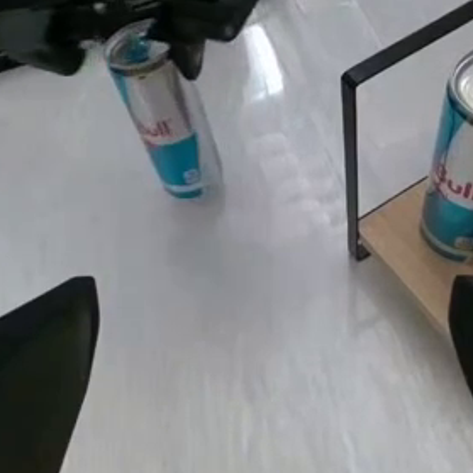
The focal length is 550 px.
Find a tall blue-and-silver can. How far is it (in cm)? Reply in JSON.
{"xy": [160, 94], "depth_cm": 36.3}
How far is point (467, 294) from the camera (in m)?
0.100
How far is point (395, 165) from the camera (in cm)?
44.5
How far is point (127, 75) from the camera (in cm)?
35.3
